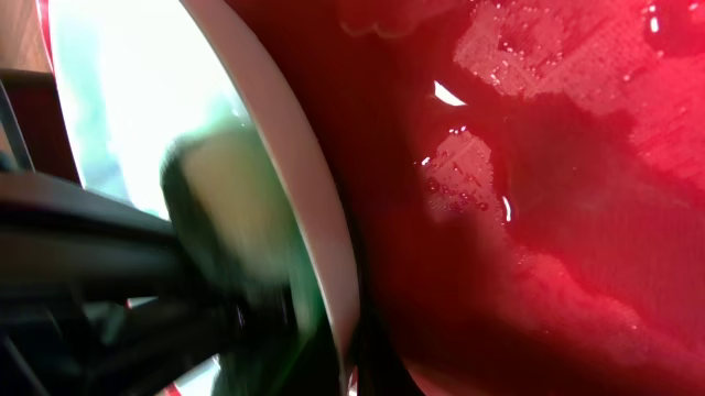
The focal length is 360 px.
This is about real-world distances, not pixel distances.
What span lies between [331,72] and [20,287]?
77 mm

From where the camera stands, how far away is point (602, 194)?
5.2 centimetres

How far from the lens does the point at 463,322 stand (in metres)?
0.075

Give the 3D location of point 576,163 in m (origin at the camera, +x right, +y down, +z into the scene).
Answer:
(0.034, -0.005, 0.053)

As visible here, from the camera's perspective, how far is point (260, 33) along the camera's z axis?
9.4 cm

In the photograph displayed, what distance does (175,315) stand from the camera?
0.087 m

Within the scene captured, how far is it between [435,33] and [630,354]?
0.200ft

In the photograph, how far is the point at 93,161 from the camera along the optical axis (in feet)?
0.572

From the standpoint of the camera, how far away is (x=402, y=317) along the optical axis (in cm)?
8.7

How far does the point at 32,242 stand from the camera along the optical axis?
80mm

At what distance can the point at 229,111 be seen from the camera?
0.346ft

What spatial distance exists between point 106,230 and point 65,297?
0.083ft

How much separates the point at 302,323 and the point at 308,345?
24 mm

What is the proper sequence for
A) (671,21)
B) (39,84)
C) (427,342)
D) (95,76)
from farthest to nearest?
(39,84) → (95,76) → (427,342) → (671,21)

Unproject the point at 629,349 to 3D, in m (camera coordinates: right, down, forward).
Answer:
(0.044, 0.024, 0.055)

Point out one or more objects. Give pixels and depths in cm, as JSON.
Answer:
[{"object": "tray floor", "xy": [539, 220], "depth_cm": 5.9}]

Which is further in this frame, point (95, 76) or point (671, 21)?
point (95, 76)

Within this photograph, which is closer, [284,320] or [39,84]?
[284,320]
